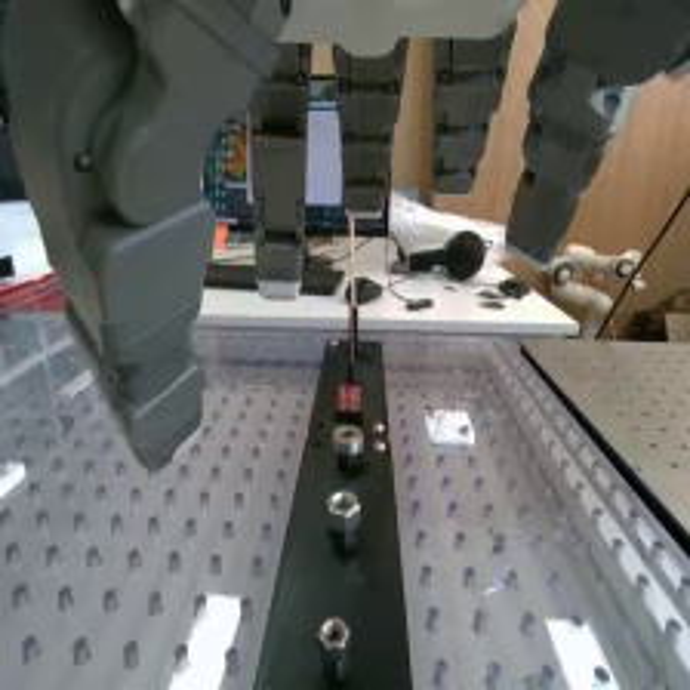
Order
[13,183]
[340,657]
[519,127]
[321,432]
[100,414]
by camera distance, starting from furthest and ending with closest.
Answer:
[519,127] > [13,183] > [100,414] > [321,432] > [340,657]

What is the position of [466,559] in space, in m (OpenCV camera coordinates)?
(0.068, 0.095, 0.246)

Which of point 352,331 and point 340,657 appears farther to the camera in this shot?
point 352,331

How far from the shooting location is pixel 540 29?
7.858 ft

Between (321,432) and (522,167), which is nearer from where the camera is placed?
(321,432)

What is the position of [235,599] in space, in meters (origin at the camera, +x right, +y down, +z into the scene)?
(-0.060, 0.102, 0.221)

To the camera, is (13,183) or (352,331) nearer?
(352,331)

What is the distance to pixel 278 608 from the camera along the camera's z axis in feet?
0.68

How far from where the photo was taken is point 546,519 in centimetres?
27.4

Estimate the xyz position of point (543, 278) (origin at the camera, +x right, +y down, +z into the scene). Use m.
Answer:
(1.253, -0.314, 2.713)

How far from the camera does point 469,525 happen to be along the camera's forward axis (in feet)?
0.88

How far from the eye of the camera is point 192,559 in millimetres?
243

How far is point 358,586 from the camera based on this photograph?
0.22 metres

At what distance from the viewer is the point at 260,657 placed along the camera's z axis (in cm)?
18.5

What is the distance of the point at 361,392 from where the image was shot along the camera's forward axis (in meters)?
0.40

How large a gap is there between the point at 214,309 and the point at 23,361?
468 millimetres

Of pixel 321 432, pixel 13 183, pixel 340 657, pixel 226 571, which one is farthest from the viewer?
pixel 13 183

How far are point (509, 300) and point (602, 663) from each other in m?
0.87

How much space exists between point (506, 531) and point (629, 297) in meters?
3.19

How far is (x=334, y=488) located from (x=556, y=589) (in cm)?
13.7

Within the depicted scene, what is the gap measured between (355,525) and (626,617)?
0.473 ft

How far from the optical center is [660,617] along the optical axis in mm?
215

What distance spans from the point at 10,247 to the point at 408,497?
4.266 ft
